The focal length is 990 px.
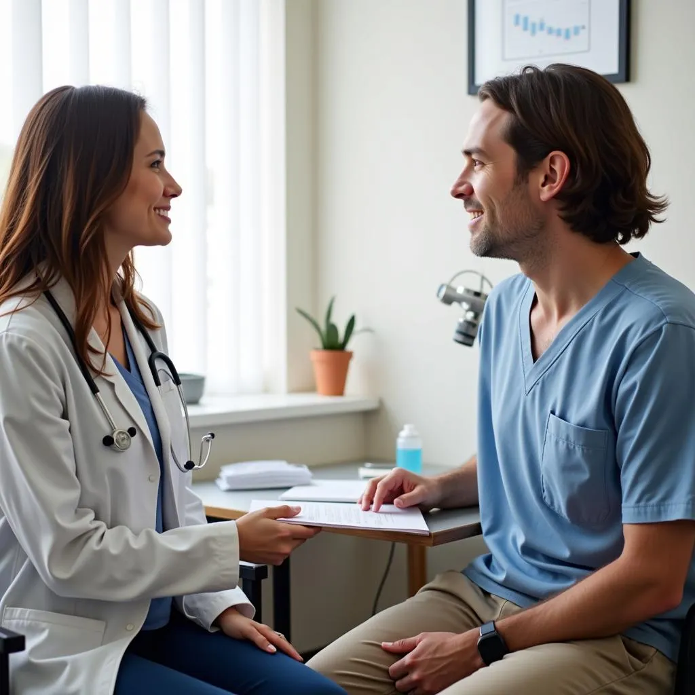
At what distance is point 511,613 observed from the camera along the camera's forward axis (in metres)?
1.74

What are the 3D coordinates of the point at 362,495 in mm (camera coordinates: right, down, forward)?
(31, 300, 2002)

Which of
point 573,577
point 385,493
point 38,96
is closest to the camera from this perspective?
point 573,577

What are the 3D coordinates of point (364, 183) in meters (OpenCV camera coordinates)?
(0.05, -0.51, 3.06)

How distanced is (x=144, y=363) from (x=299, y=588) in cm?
142

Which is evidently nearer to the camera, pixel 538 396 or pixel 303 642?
pixel 538 396

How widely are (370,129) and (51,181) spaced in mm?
1612

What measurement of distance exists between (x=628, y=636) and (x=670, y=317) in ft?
1.68

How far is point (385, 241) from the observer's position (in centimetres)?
301

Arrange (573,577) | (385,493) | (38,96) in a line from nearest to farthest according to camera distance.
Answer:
(573,577) → (385,493) → (38,96)

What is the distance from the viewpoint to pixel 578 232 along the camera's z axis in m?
1.74

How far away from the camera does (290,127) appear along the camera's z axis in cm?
309

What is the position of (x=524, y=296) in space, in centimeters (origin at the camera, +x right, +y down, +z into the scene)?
(34, -10, 191)

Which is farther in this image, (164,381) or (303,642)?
(303,642)

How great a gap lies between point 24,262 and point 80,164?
180 mm

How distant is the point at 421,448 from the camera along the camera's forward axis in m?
2.74

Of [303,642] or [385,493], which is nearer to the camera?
[385,493]

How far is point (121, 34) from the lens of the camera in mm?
2637

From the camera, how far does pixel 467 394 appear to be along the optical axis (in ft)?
9.32

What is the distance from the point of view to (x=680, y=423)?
4.93 ft

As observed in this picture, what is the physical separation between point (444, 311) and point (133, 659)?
161cm

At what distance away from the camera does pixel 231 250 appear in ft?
9.81

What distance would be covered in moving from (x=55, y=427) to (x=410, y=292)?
5.41 feet
